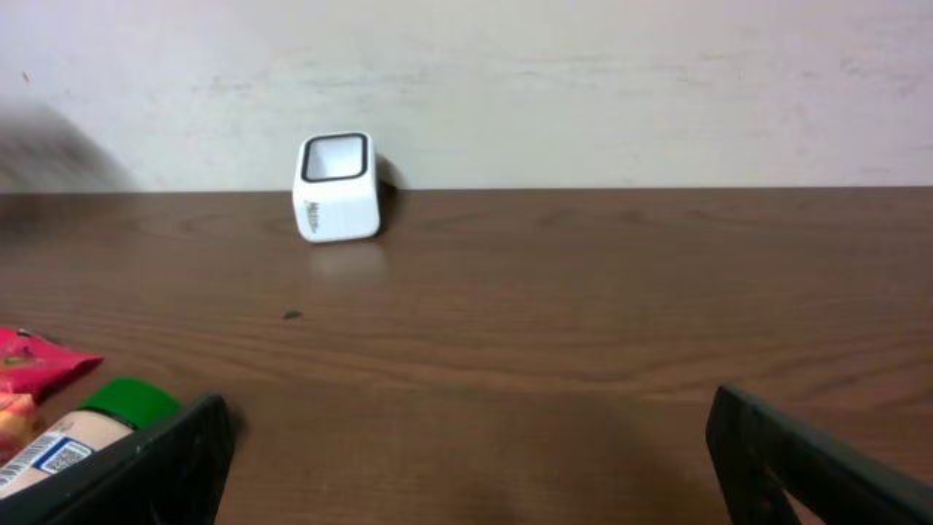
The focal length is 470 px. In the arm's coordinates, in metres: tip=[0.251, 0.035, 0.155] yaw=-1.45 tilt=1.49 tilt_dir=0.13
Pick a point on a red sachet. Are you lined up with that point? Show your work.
Red sachet: pixel (40, 365)
Spot straight below the gripper: below the picture
Error right in the picture ≈ -0.327 m
Error up in the picture ≈ 0.196 m
Picture right, in the arm's axes = (cos(yaw), sin(yaw)) = (cos(-1.45), sin(-1.45)) = (0.121, -0.993)
Picture up, in the arm's axes = (-sin(yaw), cos(yaw)) = (0.993, 0.121)
Move = error right × picture right + error up × picture up = -0.327 × (0.121, -0.993) + 0.196 × (0.993, 0.121) = (0.155, 0.348) m
Target = tip + move = (0.251, 0.035) + (0.155, 0.348) = (0.406, 0.383) m
Distance to move = √(0.155² + 0.348²) = 0.381 m
Lined up (within 0.02 m)? 0.381 ≥ 0.02, so no
